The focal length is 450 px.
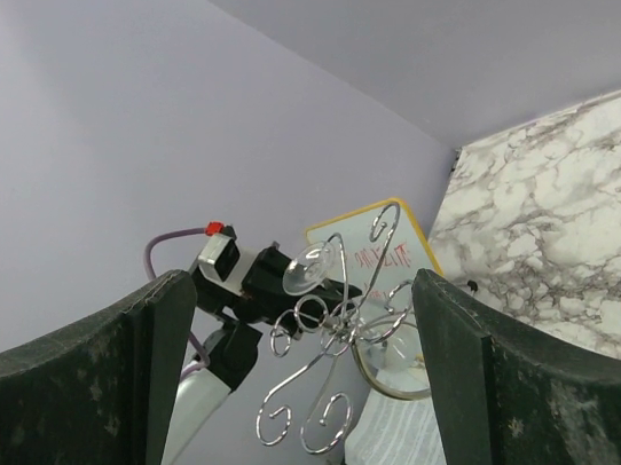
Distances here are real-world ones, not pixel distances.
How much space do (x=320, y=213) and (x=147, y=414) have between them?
837 millimetres

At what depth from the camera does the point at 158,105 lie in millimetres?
837

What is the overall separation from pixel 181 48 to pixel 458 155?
656 millimetres

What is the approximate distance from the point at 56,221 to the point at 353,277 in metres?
0.528

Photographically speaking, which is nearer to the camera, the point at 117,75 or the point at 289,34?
the point at 117,75

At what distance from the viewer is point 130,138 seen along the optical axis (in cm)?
81.6

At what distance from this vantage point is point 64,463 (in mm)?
76

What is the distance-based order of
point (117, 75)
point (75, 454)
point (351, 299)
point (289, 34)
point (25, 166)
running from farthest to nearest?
point (289, 34) > point (117, 75) > point (25, 166) > point (351, 299) > point (75, 454)

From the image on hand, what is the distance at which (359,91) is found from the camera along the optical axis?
0.986 m

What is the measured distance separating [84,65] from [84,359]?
862 mm

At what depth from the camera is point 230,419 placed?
855mm

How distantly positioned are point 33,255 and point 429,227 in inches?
30.99

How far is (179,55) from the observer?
0.855 metres

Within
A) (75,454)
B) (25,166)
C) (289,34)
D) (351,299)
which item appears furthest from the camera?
(289,34)

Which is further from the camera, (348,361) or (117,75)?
(348,361)

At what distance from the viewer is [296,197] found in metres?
0.923

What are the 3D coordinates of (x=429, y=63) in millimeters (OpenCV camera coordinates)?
(217, -309, 806)

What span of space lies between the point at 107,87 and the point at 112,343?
0.835 meters

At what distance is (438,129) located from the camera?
1.012m

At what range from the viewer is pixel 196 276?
1.775 ft

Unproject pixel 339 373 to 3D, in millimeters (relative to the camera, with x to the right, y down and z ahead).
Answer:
(61, 292, 935)

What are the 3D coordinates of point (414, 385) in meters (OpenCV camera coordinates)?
(0.181, 0.267, 0.786)

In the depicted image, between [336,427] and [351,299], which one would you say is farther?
[336,427]
